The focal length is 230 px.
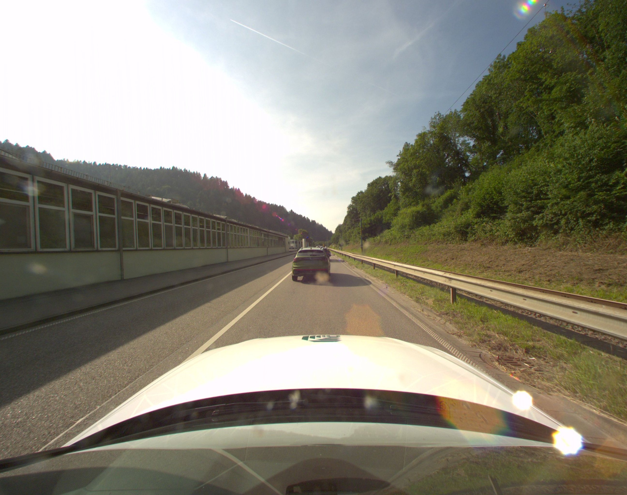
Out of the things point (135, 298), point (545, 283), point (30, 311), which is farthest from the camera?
point (545, 283)

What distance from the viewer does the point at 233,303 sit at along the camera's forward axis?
21.2 feet

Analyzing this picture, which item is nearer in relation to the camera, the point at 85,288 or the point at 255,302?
the point at 255,302

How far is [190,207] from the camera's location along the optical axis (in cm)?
1715

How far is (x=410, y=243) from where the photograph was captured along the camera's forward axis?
37.0 metres

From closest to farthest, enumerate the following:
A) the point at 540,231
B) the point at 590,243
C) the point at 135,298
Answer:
1. the point at 135,298
2. the point at 590,243
3. the point at 540,231

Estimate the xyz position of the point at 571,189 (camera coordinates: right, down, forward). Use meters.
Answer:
(14.54, -3.20, 13.42)

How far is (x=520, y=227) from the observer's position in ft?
57.8

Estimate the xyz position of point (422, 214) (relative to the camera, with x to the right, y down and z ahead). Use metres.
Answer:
(17.67, -5.32, 39.47)

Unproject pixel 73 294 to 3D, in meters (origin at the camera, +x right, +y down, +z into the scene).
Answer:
(-7.89, 1.54, 7.57)

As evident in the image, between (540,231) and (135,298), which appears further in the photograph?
(540,231)

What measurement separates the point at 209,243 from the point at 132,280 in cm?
879

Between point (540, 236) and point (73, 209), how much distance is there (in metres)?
25.2

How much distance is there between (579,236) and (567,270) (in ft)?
13.0

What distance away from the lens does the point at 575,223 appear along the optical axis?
45.3ft

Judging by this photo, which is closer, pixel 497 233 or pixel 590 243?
pixel 590 243

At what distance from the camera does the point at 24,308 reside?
5854 millimetres

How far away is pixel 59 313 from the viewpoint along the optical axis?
5.28m

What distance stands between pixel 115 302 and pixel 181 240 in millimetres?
9597

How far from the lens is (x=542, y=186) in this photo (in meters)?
15.6

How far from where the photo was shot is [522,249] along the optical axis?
16.3 meters

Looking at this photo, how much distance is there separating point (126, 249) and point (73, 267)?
2.45 m

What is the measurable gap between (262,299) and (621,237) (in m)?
17.2
